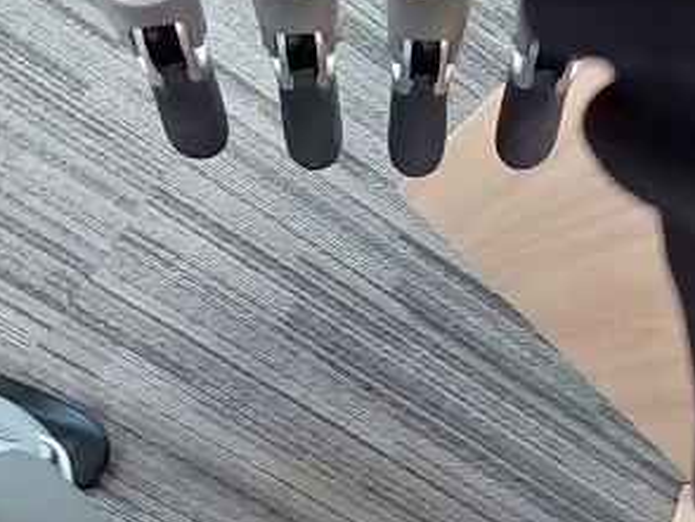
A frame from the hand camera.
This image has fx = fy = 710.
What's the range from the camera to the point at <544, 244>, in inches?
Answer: I'd estimate 22 in.
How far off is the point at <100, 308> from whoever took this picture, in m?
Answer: 0.60 m, roughly.
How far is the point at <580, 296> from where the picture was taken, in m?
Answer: The camera is 0.57 m from the point at <580, 296>.
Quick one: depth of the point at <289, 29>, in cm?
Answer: Around 14 cm.
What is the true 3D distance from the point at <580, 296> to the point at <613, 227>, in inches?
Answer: That's roughly 4 in.
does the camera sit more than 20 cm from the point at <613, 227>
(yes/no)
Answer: Yes
